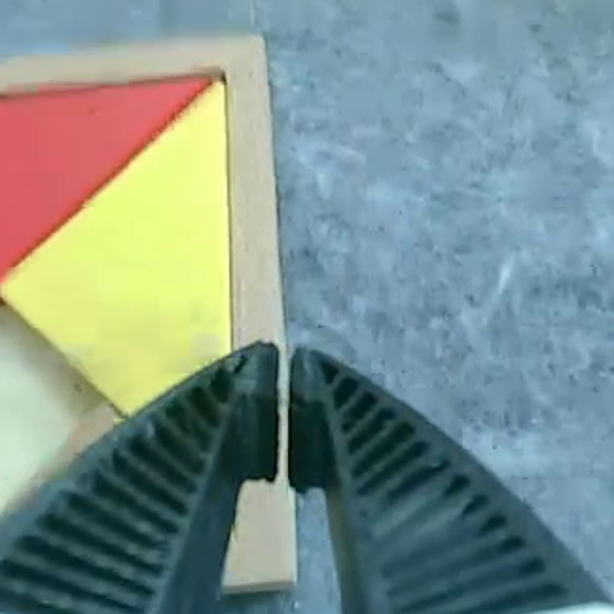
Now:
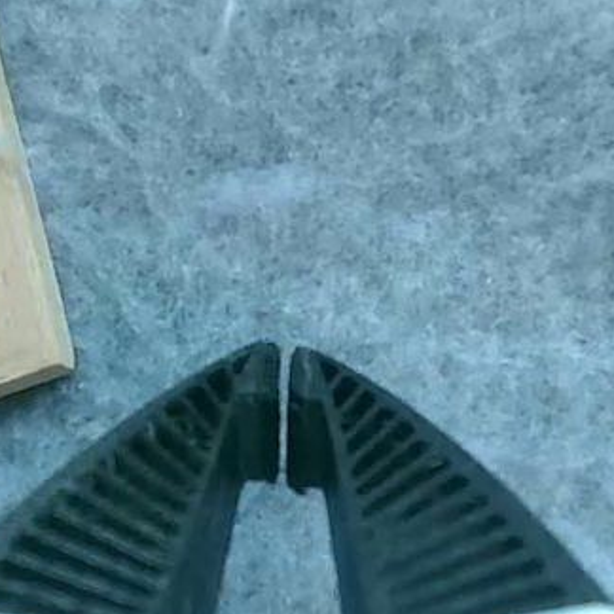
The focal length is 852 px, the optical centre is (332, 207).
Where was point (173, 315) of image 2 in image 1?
hidden
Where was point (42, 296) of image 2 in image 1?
[287, 505]
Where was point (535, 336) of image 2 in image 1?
out of view
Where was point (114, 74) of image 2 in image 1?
[383, 302]
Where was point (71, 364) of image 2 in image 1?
[297, 580]
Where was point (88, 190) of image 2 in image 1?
hidden
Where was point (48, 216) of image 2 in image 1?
hidden
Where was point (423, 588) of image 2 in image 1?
on the gripper
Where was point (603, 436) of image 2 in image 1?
out of view
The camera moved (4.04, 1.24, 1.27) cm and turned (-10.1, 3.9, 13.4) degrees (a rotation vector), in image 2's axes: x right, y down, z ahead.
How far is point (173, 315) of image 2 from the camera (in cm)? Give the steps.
Match in image 1: hidden, so can't triangulate
Estimated depth ≈ 15.1 cm
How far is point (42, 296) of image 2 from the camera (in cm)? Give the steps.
Match in image 1: (287, 505)
Lens distortion: small
Without the rotation = (287, 505) rotated by (10.1, -3.9, -13.4) degrees = (283, 355)
Parallax in x = 283 − 42 = 241 px
Pixels from centre = 283 − 332 = -49 px
Depth = (focal length × move right − pixels from centre × move ahead) / parallax = (852 × 4.04 − (-49) × 1.27) / 241 = (3442.08 − (-62.23)) / 241 = 3504.31 / 241 = 14.5 cm
